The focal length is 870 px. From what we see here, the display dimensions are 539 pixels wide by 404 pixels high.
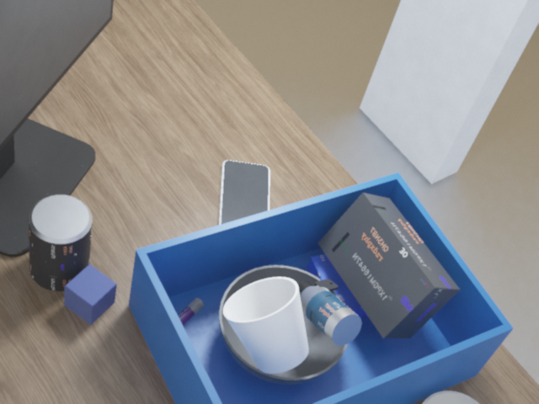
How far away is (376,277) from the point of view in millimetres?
1090

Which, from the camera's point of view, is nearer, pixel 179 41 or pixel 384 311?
pixel 384 311

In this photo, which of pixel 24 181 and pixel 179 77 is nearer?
pixel 24 181

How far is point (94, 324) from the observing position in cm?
107.7

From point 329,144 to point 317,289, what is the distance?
1.595 m

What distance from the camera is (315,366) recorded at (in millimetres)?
1077

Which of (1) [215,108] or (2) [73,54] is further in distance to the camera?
(1) [215,108]

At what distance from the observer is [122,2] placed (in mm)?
1474

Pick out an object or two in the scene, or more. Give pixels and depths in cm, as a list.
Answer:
- box (387,267): 108.1 cm
- bottle (328,313): 101.3 cm

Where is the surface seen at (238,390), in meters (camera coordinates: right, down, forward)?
(-0.037, 0.229, 1.054)

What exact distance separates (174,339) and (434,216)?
1.650m

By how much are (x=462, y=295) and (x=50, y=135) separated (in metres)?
0.612

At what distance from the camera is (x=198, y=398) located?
3.111ft

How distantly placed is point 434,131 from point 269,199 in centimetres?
133.6

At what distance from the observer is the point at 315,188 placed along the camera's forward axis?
4.239ft

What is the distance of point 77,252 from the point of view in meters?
1.042

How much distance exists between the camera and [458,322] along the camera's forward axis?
112.8 cm

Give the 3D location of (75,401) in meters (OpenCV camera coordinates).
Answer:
(-0.225, 0.231, 1.008)
